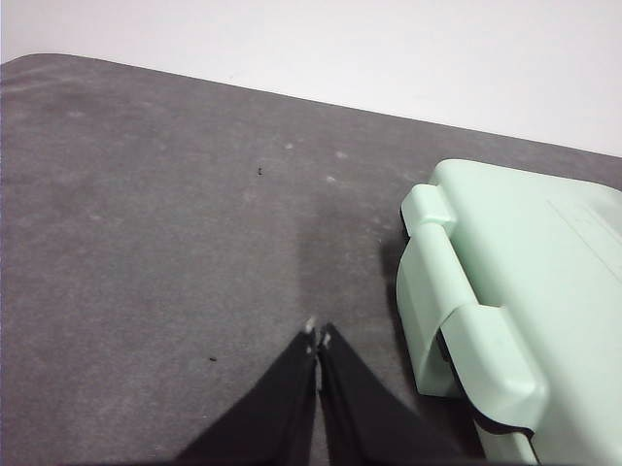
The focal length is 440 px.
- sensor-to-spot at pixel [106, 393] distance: 8.8 inches
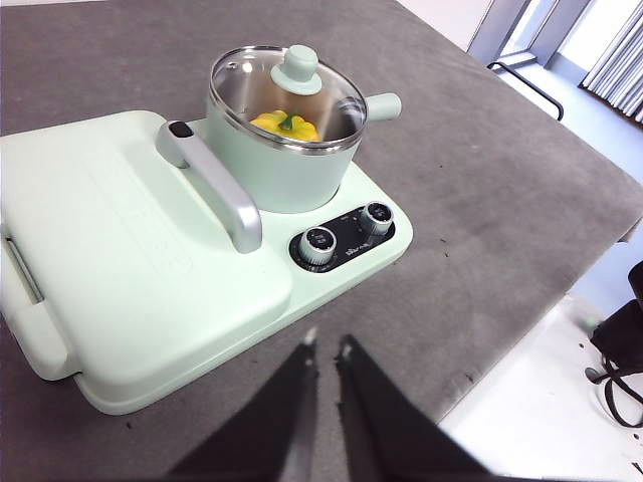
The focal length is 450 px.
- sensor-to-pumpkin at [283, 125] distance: 17.6 inches
